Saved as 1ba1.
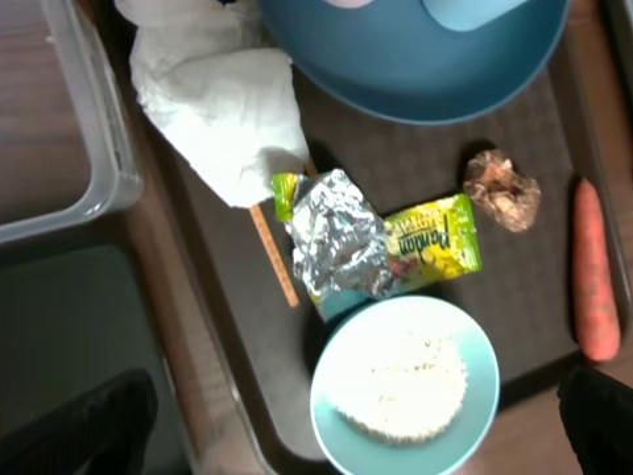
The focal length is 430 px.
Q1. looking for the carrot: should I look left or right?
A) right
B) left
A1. A

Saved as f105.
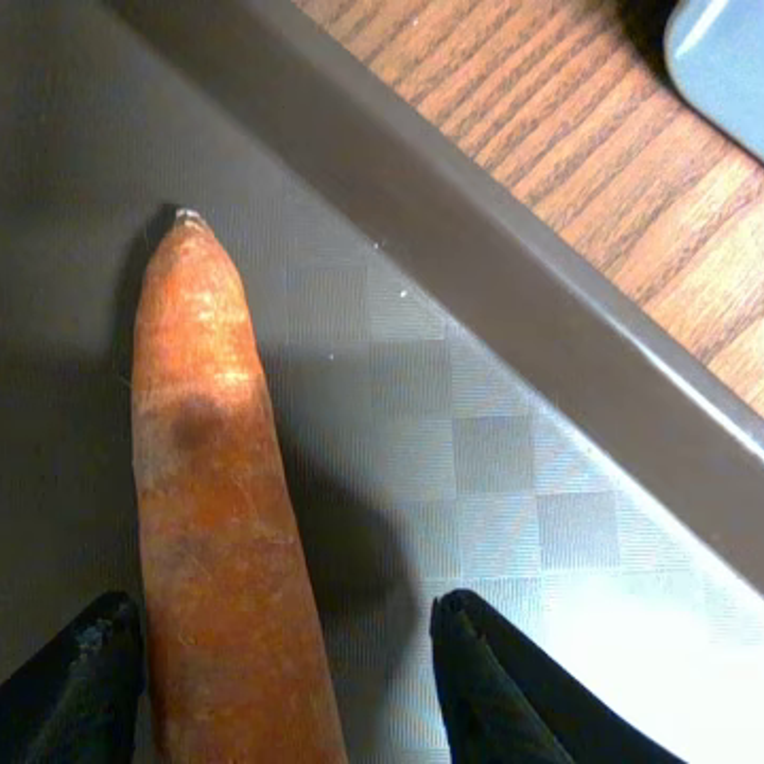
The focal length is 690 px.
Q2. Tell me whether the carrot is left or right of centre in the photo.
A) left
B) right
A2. A

